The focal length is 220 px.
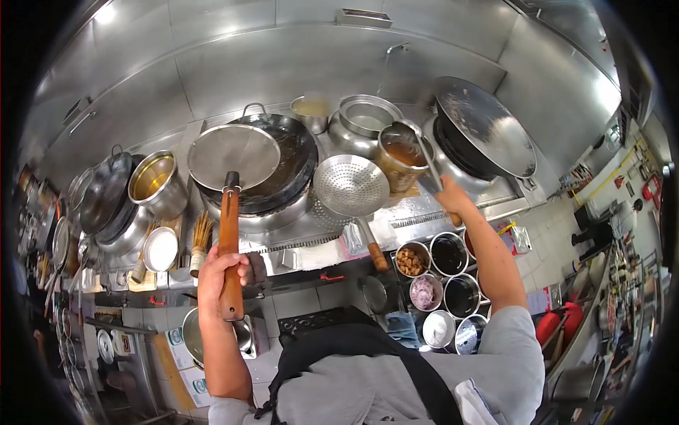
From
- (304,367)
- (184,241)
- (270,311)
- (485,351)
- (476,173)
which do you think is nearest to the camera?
(485,351)

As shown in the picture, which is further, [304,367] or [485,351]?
[304,367]

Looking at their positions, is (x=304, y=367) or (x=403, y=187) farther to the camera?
(x=403, y=187)

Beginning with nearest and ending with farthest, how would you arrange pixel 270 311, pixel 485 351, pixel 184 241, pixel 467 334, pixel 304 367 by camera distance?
pixel 485 351 → pixel 304 367 → pixel 467 334 → pixel 184 241 → pixel 270 311

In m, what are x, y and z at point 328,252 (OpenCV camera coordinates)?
(-0.054, 0.113, 0.706)

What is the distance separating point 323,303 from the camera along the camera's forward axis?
54.95 inches

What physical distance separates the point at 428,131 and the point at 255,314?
154.5cm

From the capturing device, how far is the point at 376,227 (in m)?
0.696

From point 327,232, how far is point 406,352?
0.566 meters

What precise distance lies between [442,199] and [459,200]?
51 millimetres

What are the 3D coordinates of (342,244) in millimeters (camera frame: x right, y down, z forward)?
(-7, 87, 703)

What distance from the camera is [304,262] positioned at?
2.226 ft

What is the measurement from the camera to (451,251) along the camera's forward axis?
0.712 metres

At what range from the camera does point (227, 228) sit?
41.0 centimetres

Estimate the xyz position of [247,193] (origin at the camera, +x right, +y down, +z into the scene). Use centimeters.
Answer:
(-32.4, -7.9, 67.1)

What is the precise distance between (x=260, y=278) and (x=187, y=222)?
0.457 meters

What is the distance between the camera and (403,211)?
90.5 centimetres

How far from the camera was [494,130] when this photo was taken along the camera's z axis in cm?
103.1

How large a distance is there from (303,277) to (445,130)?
1.120 metres

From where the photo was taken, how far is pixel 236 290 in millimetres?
326

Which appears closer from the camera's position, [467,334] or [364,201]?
[467,334]

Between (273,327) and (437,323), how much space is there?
1.059m

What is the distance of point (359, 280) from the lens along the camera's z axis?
1455 millimetres
